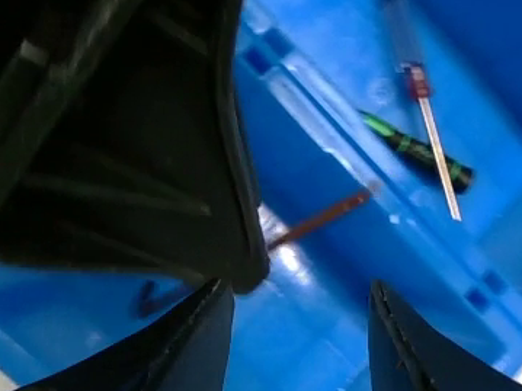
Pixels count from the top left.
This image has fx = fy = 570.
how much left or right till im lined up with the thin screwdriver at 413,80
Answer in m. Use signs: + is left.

-0.06

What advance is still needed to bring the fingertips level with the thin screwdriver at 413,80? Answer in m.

0.20

